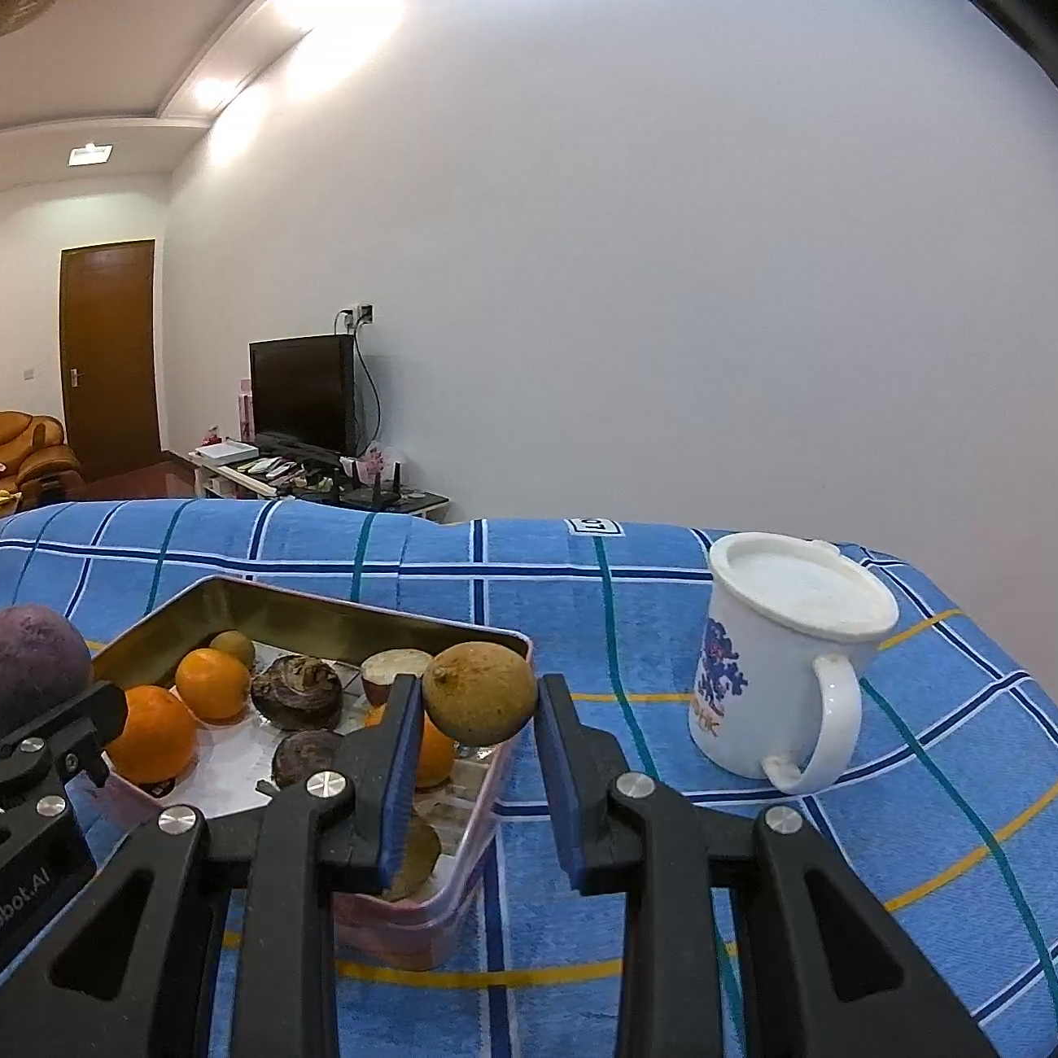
(1) What would you say the width of the round brown fruit at pixel (479, 692) is (m)?
Solution: 0.026 meters
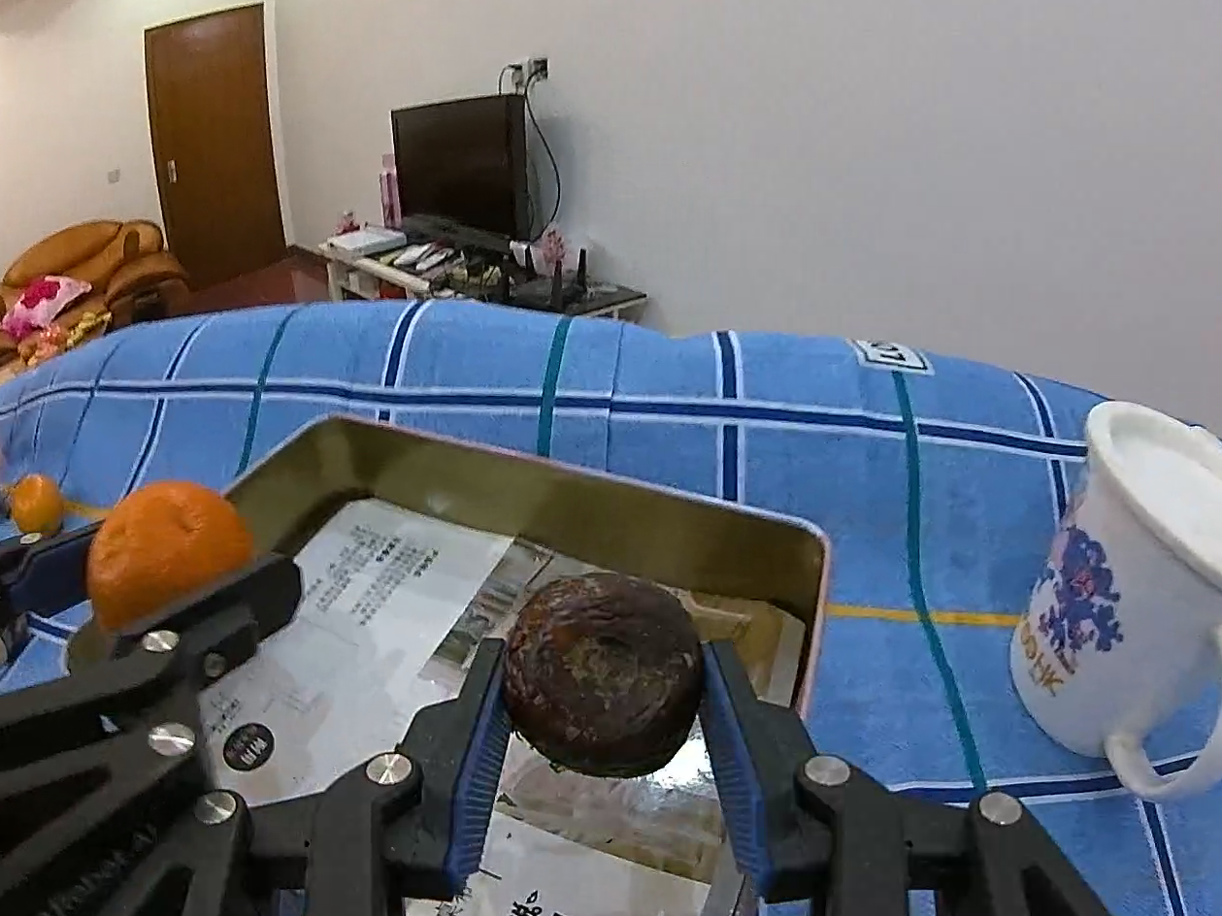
(2) What would you say the width of the dark brown fruit is?
1) 0.053 meters
2) 0.016 meters
3) 0.035 meters
4) 0.024 meters
Solution: 3)
